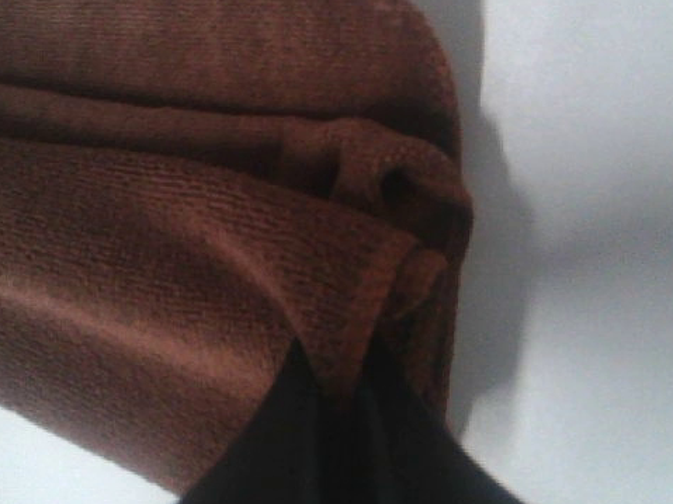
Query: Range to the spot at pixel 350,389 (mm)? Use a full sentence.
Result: The spot at pixel 350,389 appears at a camera distance of 101 mm.
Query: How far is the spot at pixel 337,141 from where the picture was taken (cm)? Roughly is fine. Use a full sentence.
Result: The spot at pixel 337,141 lies at roughly 13 cm from the camera.
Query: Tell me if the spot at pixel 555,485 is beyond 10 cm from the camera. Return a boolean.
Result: true
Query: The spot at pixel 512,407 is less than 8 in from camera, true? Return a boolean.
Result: true
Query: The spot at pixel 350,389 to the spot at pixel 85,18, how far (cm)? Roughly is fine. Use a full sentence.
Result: The distance of the spot at pixel 350,389 from the spot at pixel 85,18 is about 11 cm.
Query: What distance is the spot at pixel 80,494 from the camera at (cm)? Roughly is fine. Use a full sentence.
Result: The spot at pixel 80,494 sits 24 cm from the camera.
